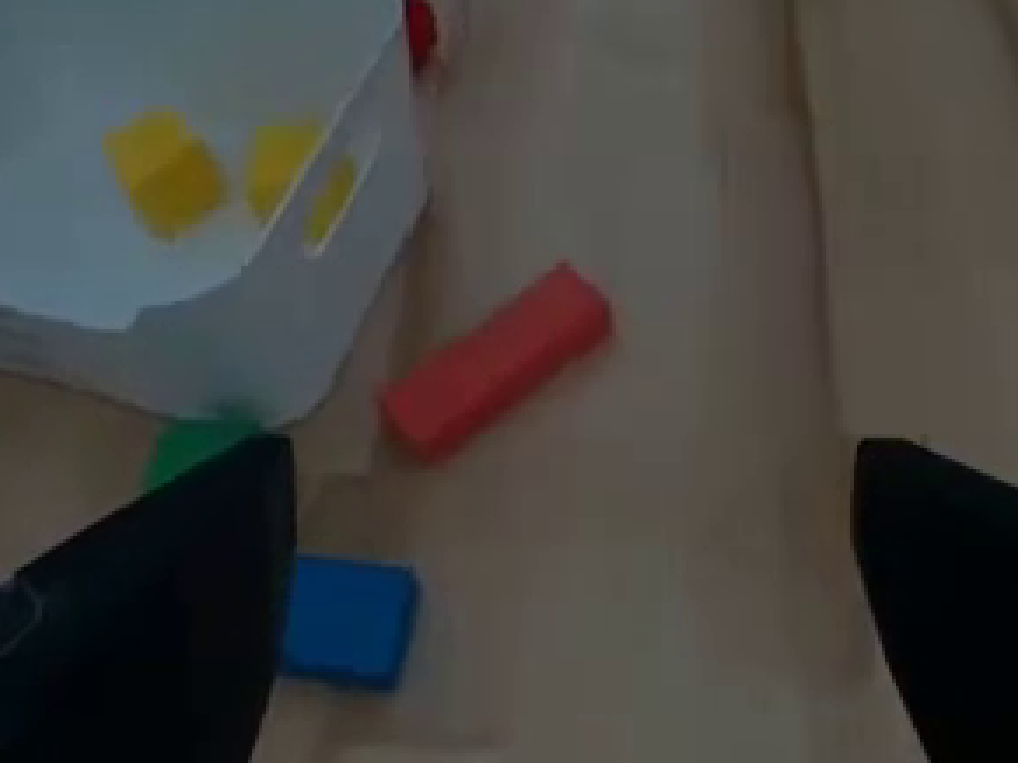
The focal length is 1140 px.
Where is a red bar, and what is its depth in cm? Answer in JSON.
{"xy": [547, 330], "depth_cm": 35.0}
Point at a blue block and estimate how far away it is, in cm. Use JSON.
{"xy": [351, 607], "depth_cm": 30.3}
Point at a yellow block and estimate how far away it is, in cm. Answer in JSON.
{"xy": [159, 155], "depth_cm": 40.2}
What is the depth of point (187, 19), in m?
0.42
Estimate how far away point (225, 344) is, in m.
0.32
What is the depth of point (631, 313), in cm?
36.5
